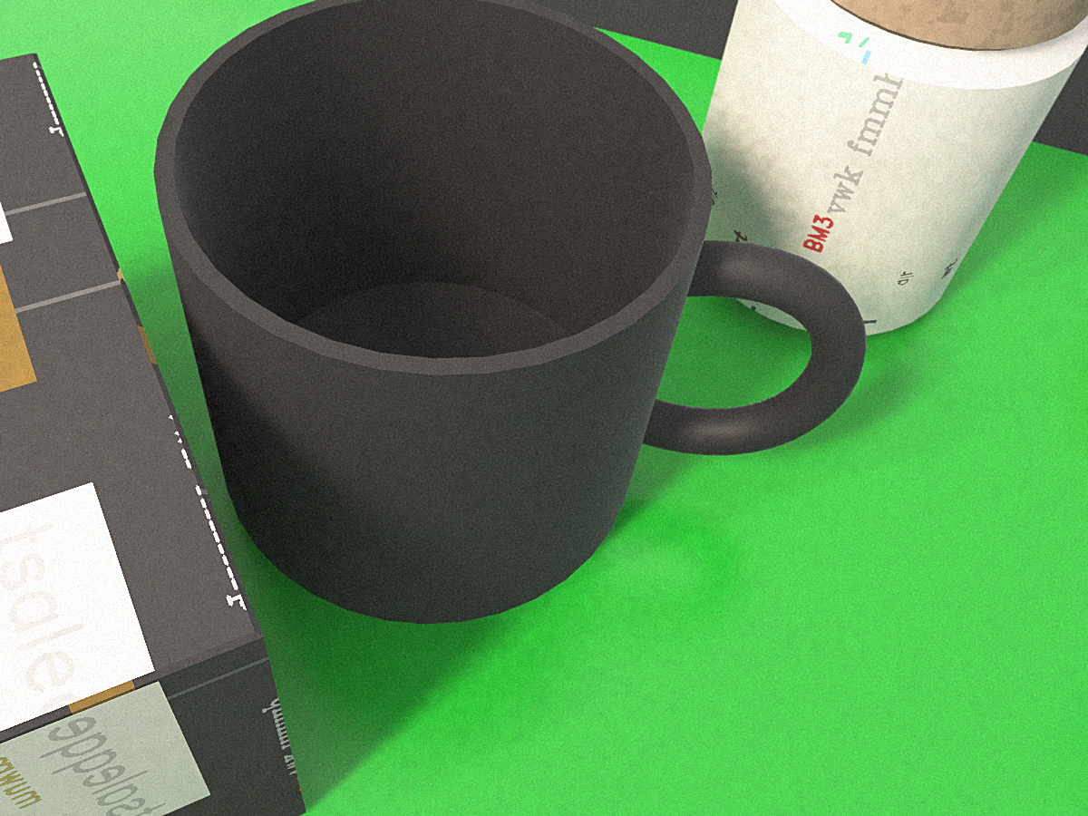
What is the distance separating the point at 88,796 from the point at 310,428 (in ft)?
0.201

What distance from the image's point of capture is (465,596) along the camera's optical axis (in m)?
0.224

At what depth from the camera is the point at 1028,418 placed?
0.279m

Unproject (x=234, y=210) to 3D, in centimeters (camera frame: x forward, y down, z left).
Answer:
(22.2, -3.8, 6.0)

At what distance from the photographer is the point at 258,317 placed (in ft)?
0.547

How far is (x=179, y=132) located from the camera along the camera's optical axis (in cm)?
18.8

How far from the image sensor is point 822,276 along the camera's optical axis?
0.200 metres

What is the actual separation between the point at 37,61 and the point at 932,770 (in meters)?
0.214

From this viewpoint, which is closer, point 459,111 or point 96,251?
point 96,251

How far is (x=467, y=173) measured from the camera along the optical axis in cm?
25.1

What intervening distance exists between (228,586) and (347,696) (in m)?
0.081

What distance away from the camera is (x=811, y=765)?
224mm

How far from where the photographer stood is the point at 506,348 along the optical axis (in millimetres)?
271

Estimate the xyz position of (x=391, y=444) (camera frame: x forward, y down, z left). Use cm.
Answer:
(17.9, 0.6, 2.4)

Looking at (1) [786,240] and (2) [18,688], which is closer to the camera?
(2) [18,688]

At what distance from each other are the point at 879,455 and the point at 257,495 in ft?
0.468

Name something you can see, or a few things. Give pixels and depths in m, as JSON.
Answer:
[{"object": "mug", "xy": [454, 249], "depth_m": 0.271}]

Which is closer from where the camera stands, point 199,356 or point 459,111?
point 199,356
